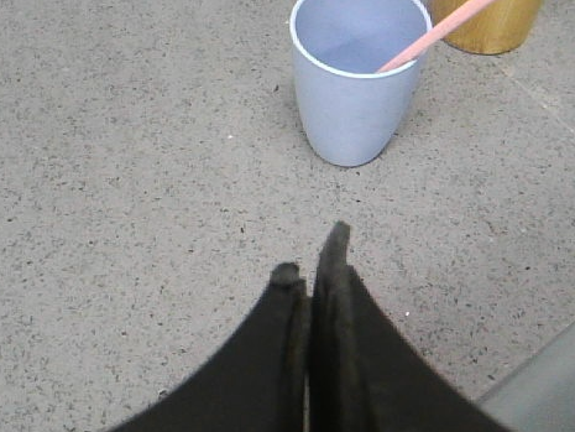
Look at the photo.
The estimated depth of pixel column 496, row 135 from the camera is 41.9 centimetres.
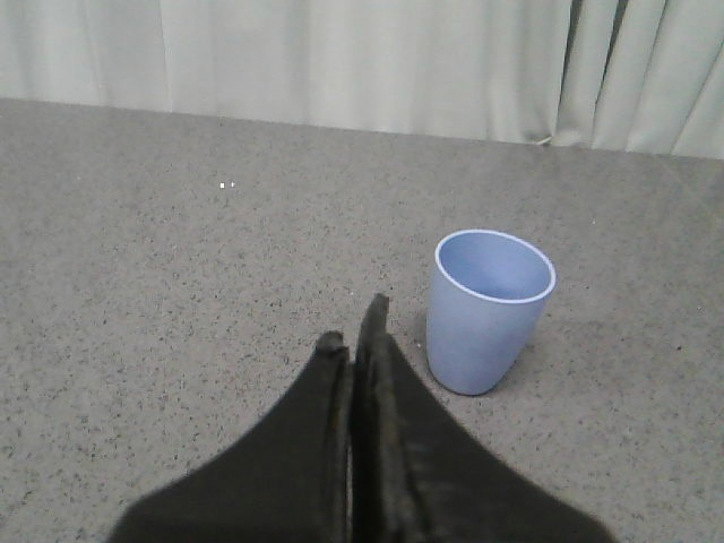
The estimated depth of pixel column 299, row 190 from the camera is 62.5 centimetres.
